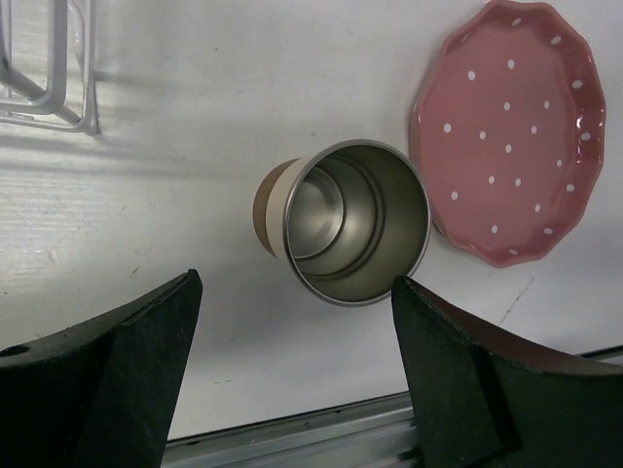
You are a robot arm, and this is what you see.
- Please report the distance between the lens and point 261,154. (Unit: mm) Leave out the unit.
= 237
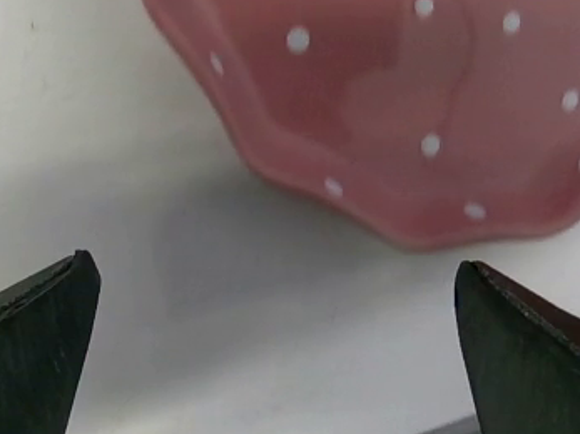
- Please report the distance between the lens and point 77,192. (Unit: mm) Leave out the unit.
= 177
